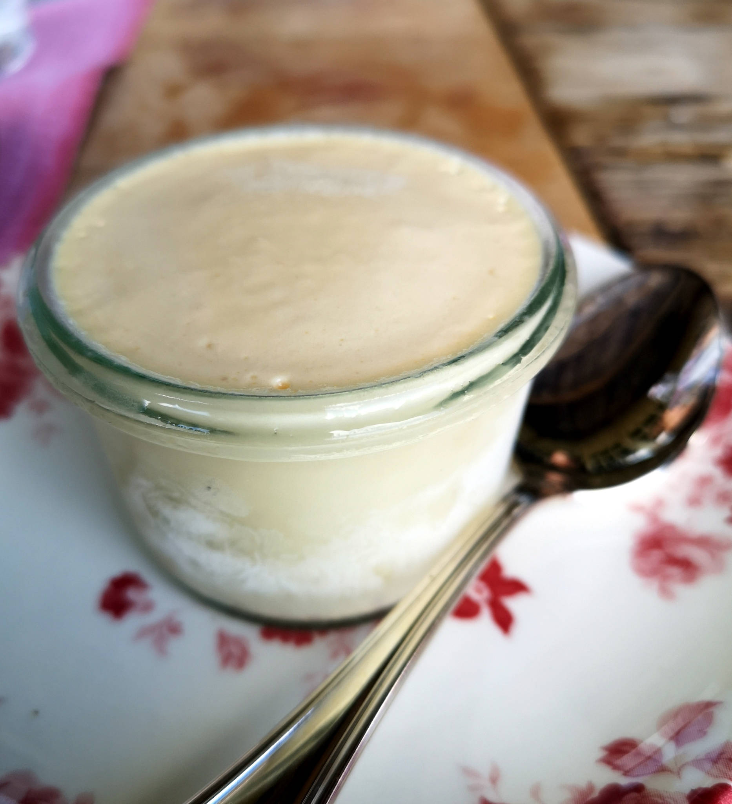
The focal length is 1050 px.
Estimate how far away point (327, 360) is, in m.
0.15
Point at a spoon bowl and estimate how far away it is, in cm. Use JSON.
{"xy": [623, 383], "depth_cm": 21.8}
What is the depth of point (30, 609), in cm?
17.9
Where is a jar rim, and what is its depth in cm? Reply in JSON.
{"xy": [300, 409], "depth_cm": 14.7}
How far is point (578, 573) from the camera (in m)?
0.19
